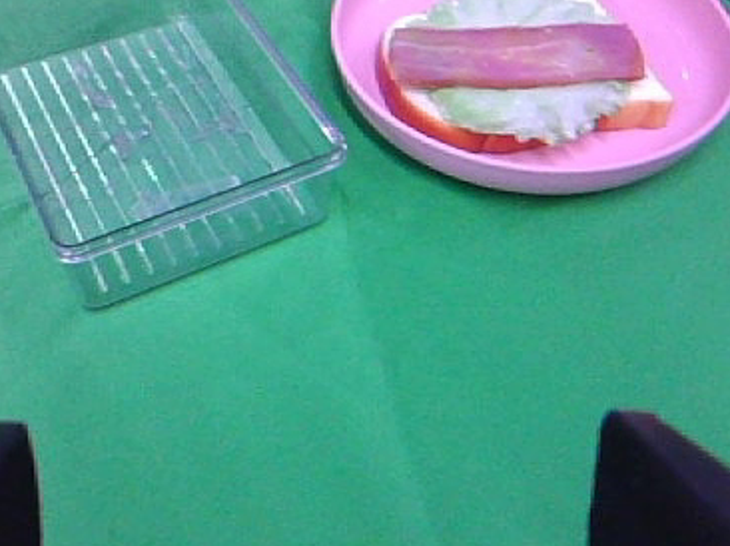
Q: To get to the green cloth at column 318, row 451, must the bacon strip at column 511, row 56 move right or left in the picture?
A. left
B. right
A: A. left
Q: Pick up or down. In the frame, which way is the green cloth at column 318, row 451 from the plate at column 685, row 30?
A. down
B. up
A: A. down
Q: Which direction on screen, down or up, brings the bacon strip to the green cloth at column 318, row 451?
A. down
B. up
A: A. down
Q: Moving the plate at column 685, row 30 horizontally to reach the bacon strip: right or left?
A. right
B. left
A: B. left
